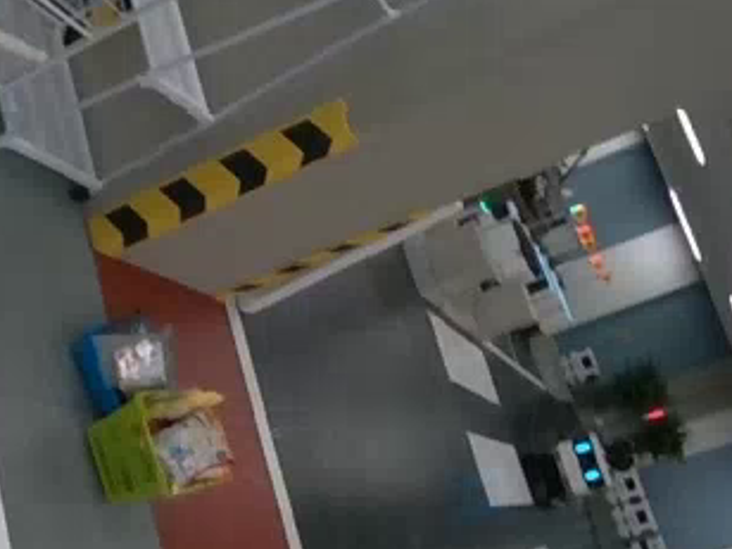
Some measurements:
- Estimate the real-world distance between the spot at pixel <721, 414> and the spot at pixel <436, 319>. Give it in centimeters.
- 518.9 centimeters
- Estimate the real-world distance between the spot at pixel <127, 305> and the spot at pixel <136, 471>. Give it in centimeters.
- 66.8 centimeters
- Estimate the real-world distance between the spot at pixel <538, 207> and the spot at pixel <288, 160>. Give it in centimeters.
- 792.1 centimeters
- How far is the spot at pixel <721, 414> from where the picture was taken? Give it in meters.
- 10.846 meters
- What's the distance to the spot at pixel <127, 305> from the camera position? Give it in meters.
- 2.663 meters
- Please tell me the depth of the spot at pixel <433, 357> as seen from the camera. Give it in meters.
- 6.542 meters
